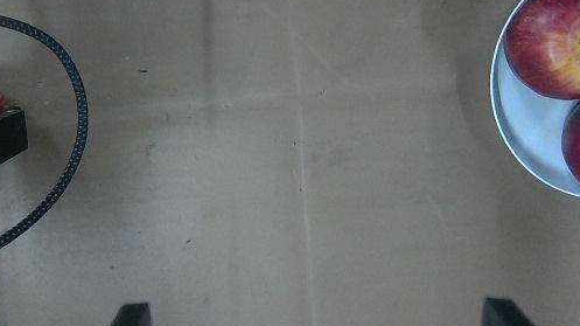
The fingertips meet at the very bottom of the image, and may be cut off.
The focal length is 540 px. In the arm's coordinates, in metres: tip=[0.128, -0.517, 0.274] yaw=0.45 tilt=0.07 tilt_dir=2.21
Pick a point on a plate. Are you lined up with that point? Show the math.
Plate: at (531, 118)
Spot straight below the gripper: (294, 177)
Offset right in the picture ≈ 0.182 m
Offset up in the picture ≈ 0.043 m
Picture right, in the arm's axes = (cos(yaw), sin(yaw)) = (cos(0.45), sin(0.45)) = (0.900, 0.435)
Picture up, in the arm's axes = (-sin(yaw), cos(yaw)) = (-0.435, 0.900)
Move = offset right · picture right + offset up · picture up = 0.182 · (0.900, 0.435) + 0.043 · (-0.435, 0.900) = (0.145, 0.118) m
Goal = tip + move = (0.128, -0.517) + (0.145, 0.118) = (0.273, -0.399) m
Length of the move = √(0.145² + 0.118²) = 0.187 m
Lined up (within 0.02 m)? 0.187 ≥ 0.02, so no
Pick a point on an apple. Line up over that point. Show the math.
Apple: at (570, 39)
Spot straight below the gripper: (294, 177)
Offset right in the picture ≈ 0.178 m
Offset up in the picture ≈ 0.097 m
Picture right, in the arm's axes = (cos(yaw), sin(yaw)) = (cos(0.45), sin(0.45)) = (0.900, 0.435)
Picture up, in the arm's axes = (-sin(yaw), cos(yaw)) = (-0.435, 0.900)
Move = offset right · picture right + offset up · picture up = 0.178 · (0.900, 0.435) + 0.097 · (-0.435, 0.900) = (0.118, 0.165) m
Goal = tip + move = (0.128, -0.517) + (0.118, 0.165) = (0.246, -0.352) m
Length of the move = √(0.118² + 0.165²) = 0.203 m
Already lined up (within 0.02 m)? 0.203 ≥ 0.02, so no
